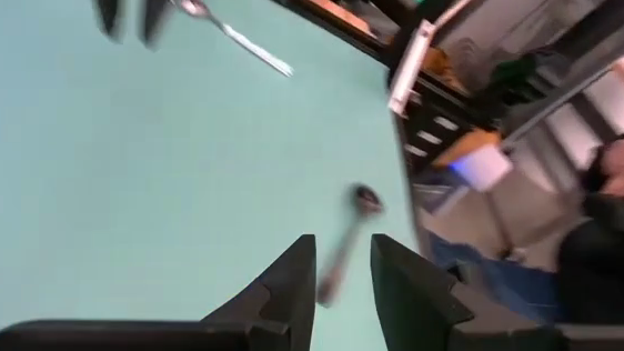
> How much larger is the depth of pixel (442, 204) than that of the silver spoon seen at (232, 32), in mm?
678 mm
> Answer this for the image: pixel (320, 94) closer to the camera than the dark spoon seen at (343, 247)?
no
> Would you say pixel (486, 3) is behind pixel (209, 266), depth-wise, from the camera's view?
yes
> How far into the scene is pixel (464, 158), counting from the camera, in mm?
884 mm
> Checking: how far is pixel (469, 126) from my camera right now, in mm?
730 mm
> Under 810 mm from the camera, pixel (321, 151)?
yes
